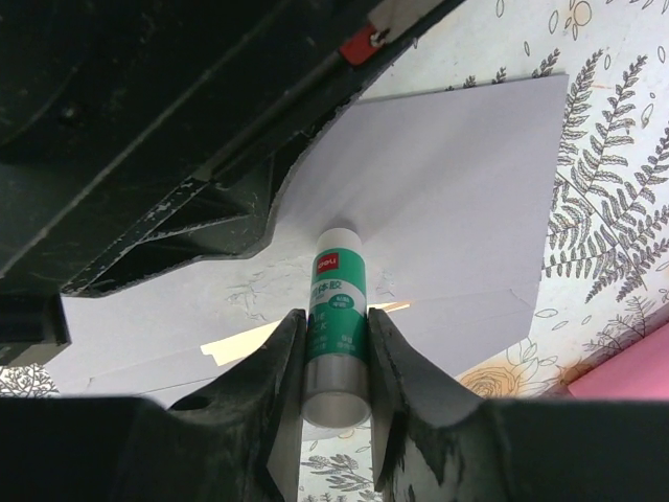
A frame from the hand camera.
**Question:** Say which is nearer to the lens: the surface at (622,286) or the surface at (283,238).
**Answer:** surface at (283,238)

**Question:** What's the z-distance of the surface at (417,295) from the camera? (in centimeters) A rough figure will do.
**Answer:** 20

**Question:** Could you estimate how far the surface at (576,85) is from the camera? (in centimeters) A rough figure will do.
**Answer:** 17

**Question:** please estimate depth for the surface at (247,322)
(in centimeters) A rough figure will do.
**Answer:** 19

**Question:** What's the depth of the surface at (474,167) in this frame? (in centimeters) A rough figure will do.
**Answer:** 18

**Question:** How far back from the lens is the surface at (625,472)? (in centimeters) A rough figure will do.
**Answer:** 3

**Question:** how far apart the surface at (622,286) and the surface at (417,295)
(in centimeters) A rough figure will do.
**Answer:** 11

